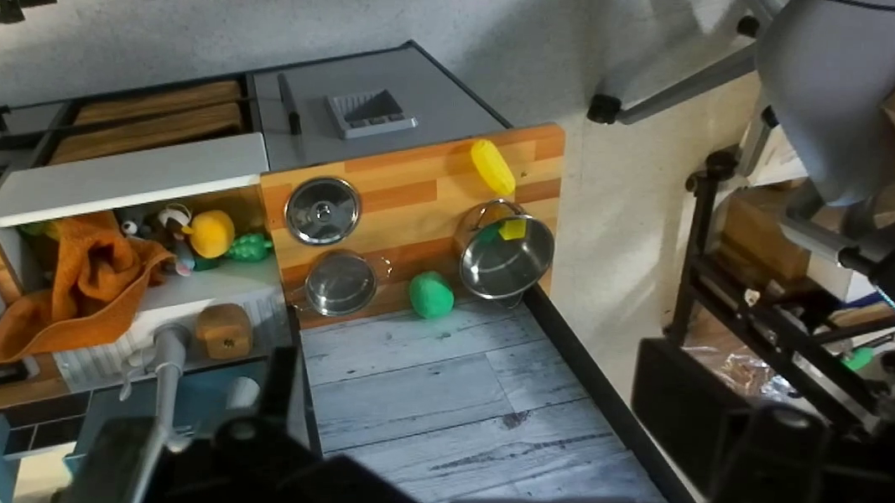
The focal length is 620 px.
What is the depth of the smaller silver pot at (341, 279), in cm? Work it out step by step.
True size ≈ 9.8 cm
Edges: (304, 283), (377, 283)
Apparent size = 377 - 304 = 73 px
Distance = focal length × true size / apparent size = 620 × 9.8 / 73 = 83.2 cm
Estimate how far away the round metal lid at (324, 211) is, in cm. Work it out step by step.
True size ≈ 9.5 cm
Edges: (284, 211), (360, 211)
Apparent size = 360 - 284 = 76 px
Distance = focal length × true size / apparent size = 620 × 9.5 / 76 = 77.5 cm
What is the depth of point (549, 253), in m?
0.799
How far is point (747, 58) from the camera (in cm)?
102.4
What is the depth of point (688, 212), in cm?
152.3
